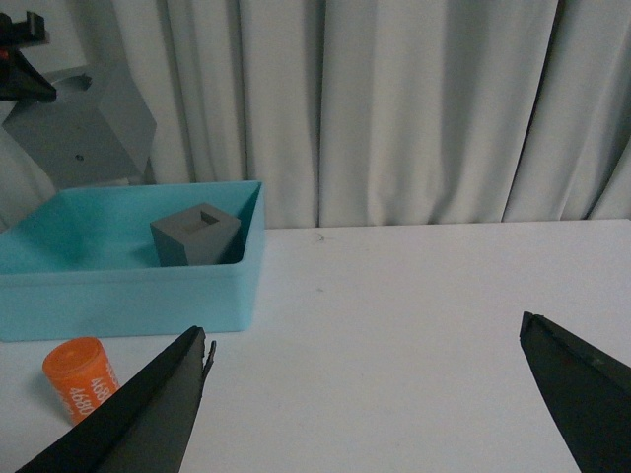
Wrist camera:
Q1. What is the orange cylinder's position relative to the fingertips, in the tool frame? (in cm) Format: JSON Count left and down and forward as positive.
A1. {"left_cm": 20.9, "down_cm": 18.6, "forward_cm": 15.2}

